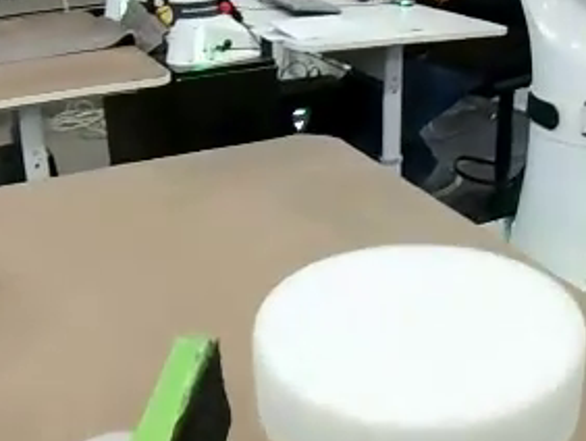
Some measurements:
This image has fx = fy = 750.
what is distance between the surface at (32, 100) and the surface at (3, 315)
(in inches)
42.4 in
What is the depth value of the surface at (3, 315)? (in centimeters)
45.0 cm
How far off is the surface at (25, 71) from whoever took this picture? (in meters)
1.624 m
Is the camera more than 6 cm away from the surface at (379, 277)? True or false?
true
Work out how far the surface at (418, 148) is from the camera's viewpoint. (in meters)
2.619 m
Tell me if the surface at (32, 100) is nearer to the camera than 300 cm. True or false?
true
